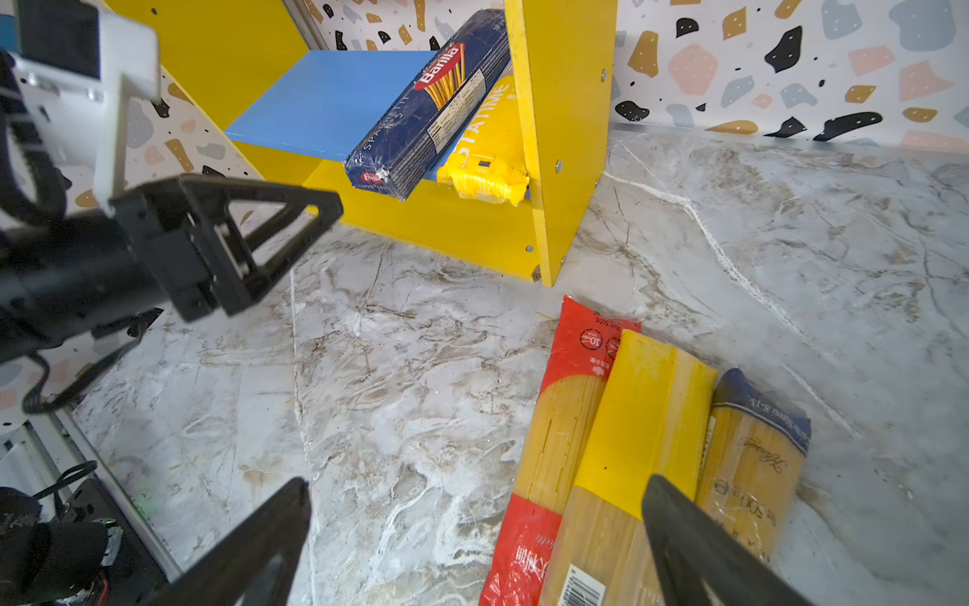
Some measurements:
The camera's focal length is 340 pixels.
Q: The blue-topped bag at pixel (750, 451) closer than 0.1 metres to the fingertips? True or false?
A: False
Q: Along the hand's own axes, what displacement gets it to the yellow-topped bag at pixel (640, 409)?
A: 0.137 metres to the right, 0.116 metres down and 0.150 metres forward
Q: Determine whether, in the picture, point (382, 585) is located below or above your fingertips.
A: Below
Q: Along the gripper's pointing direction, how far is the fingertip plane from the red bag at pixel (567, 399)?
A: Approx. 0.173 metres
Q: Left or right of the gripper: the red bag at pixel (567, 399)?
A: Right
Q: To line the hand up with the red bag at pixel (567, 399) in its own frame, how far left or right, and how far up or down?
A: 0.084 metres to the right and 0.126 metres down
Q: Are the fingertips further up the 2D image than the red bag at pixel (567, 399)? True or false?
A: False
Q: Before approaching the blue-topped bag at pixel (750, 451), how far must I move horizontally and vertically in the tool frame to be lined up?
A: 0.205 metres to the right and 0.120 metres down
